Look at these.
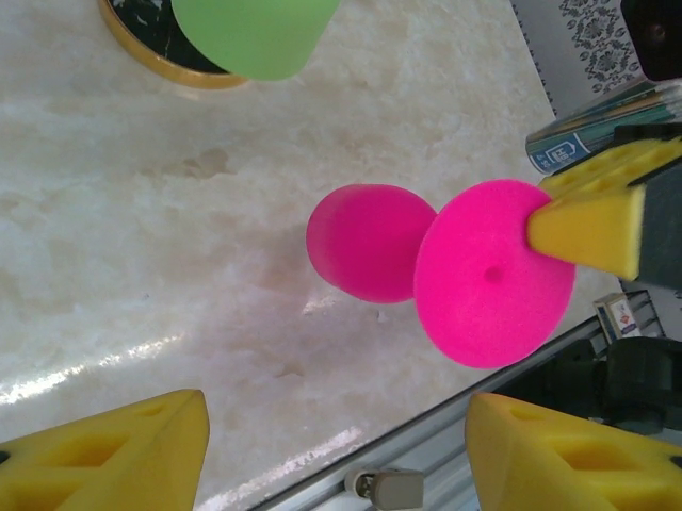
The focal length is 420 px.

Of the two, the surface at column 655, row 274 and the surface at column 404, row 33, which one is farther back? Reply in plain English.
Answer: When the surface at column 655, row 274 and the surface at column 404, row 33 are compared by camera distance, the farther is the surface at column 404, row 33.
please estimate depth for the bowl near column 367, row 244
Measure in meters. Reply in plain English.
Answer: In camera coordinates, the bowl near column 367, row 244 has a depth of 0.234 m.
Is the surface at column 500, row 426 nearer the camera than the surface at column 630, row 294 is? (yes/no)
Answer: Yes
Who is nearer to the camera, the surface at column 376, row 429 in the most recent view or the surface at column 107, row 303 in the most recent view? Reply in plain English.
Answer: Weighing the surface at column 376, row 429 in the most recent view against the surface at column 107, row 303 in the most recent view for camera distance, the nearer is the surface at column 107, row 303 in the most recent view.
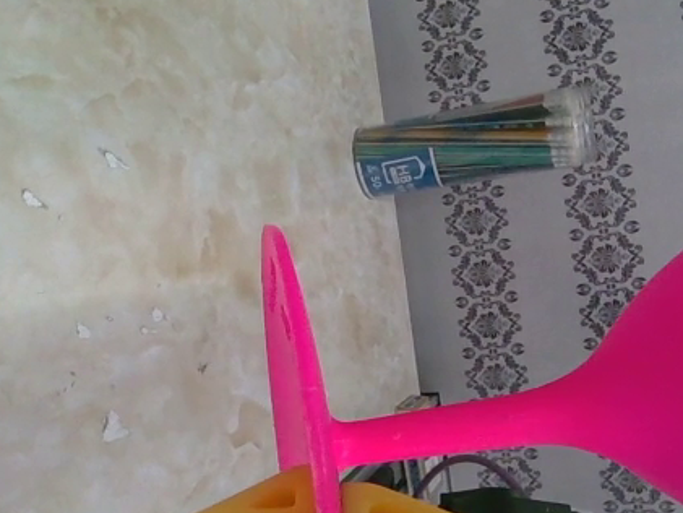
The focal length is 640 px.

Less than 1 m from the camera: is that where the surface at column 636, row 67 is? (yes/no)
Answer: Yes
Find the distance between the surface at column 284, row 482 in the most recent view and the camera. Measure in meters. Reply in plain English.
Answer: The range from the camera to the surface at column 284, row 482 in the most recent view is 0.085 m.
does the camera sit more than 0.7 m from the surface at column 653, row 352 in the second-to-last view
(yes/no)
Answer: No
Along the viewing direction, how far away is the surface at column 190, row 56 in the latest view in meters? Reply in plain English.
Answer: The distance between the lens and the surface at column 190, row 56 in the latest view is 0.354 m.
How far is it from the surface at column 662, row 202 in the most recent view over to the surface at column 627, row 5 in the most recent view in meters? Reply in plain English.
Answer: The segment joining the surface at column 662, row 202 in the most recent view and the surface at column 627, row 5 in the most recent view has a length of 0.207 m.
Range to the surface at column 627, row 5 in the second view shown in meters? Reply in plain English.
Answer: Looking through the camera, the surface at column 627, row 5 in the second view shown is about 0.669 m away.
